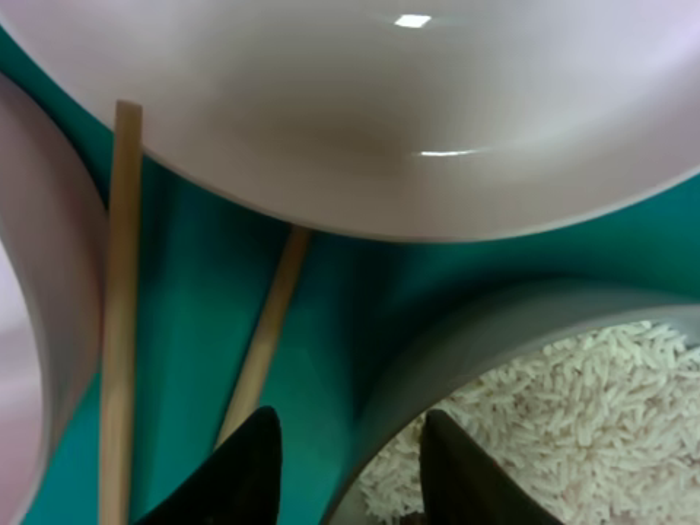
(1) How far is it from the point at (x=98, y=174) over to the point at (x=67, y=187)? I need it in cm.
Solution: 2.0 cm
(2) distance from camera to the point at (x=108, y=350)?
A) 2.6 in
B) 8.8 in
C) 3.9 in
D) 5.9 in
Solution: C
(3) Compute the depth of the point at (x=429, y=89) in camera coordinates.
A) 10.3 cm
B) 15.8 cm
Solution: A
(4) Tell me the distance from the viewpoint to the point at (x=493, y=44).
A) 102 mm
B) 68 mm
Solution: A
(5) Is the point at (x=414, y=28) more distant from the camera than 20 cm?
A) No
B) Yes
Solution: A
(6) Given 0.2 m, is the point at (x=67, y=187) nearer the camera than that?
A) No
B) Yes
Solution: B
